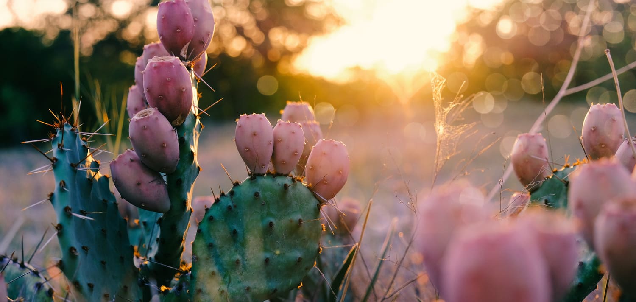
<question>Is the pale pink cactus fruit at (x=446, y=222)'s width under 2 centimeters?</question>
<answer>Nope.</answer>
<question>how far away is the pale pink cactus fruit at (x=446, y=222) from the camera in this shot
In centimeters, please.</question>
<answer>Around 31.7 centimeters.</answer>
